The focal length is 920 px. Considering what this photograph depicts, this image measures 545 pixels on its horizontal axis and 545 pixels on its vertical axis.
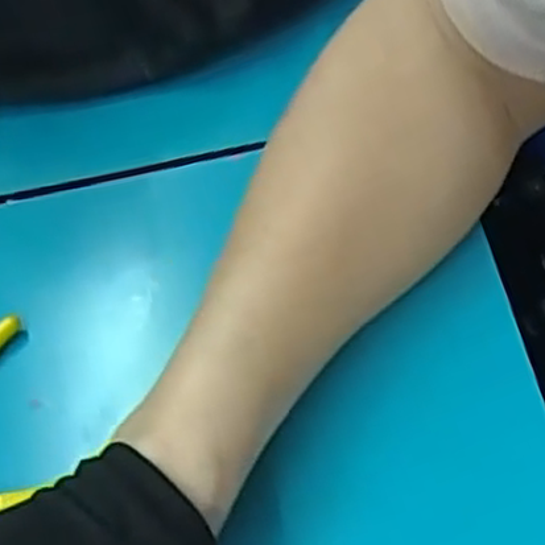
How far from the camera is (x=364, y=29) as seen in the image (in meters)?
0.344

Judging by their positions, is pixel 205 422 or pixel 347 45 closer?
pixel 205 422

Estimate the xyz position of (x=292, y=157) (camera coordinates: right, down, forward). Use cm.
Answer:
(0.7, -4.1, 32.6)

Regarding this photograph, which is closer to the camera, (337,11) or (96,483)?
(96,483)

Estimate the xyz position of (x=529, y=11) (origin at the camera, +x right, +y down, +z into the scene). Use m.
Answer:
(0.082, -0.084, 0.297)

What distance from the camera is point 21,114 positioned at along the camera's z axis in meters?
0.455

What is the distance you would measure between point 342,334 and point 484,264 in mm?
67

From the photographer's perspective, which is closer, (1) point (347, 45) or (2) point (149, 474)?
(2) point (149, 474)

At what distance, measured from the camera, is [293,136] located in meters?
0.335

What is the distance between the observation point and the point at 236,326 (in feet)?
0.975

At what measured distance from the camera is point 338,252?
32.0cm

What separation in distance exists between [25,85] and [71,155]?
4.8 cm

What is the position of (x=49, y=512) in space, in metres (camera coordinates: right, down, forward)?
(-0.065, 0.070, 0.269)

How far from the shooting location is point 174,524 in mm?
258

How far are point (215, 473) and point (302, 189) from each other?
99 millimetres

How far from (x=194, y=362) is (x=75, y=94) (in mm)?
209

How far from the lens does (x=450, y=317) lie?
34.4 centimetres

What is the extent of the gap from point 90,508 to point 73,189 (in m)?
0.192

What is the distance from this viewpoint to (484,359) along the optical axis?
341 mm

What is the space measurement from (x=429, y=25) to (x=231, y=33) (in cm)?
13.9

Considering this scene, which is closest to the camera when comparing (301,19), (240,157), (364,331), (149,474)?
(149,474)

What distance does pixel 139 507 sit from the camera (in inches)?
10.21

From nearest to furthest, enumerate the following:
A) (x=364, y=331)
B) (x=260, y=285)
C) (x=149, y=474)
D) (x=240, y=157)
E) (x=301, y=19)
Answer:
1. (x=149, y=474)
2. (x=260, y=285)
3. (x=364, y=331)
4. (x=240, y=157)
5. (x=301, y=19)
